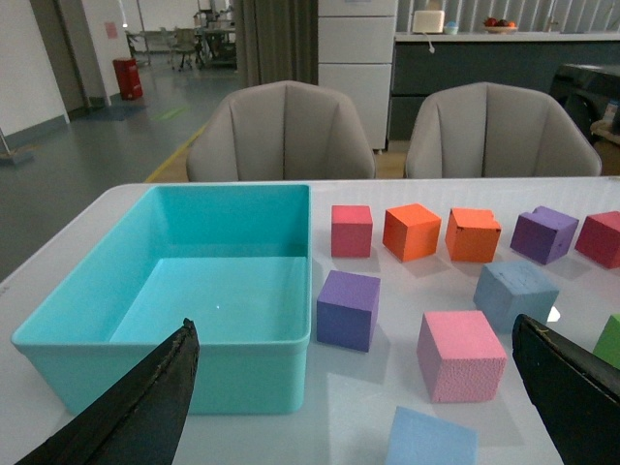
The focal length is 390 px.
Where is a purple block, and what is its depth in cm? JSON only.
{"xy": [347, 302], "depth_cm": 39.8}
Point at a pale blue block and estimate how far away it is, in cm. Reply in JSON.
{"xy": [422, 440], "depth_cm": 27.1}
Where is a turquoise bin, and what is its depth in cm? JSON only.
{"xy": [214, 256], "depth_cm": 58.5}
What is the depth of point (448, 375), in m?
0.34
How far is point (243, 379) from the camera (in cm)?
31.9
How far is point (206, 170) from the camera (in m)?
0.95
